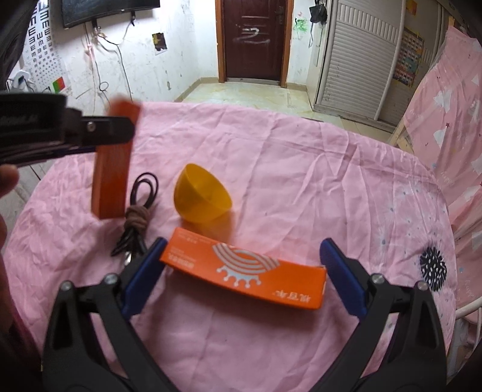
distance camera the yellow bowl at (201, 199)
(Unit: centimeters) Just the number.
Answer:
10.7
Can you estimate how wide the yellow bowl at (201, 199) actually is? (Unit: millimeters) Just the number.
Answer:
36
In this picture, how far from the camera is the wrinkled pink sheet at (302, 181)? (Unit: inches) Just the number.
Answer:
6.1
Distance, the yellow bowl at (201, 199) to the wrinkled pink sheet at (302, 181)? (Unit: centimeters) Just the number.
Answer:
9.0
